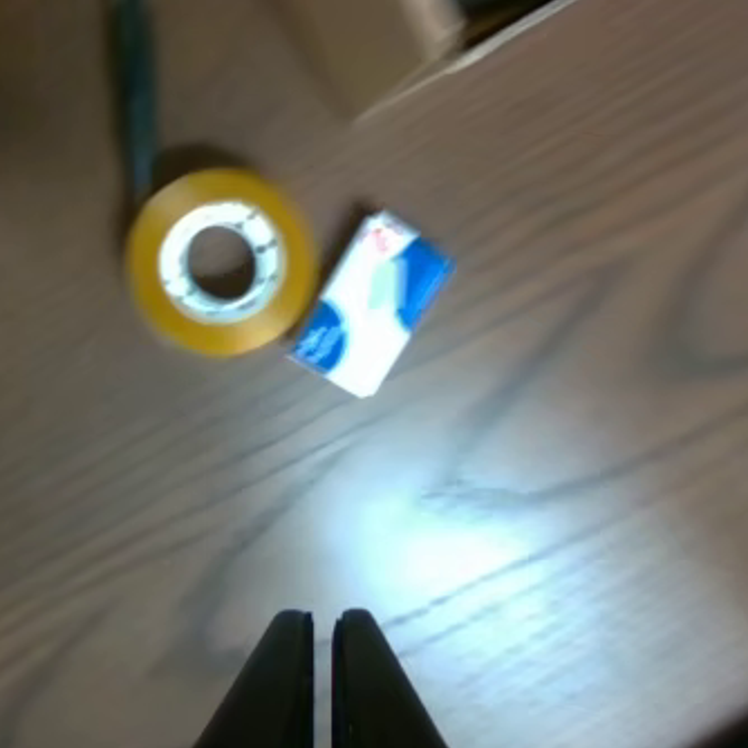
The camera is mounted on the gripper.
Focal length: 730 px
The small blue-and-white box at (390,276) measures 0.030 m across.
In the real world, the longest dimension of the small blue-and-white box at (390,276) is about 0.052 m.
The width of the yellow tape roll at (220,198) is 0.056 m.
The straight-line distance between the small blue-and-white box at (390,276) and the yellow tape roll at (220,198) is 0.057 m.
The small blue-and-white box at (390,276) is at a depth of 0.228 m.
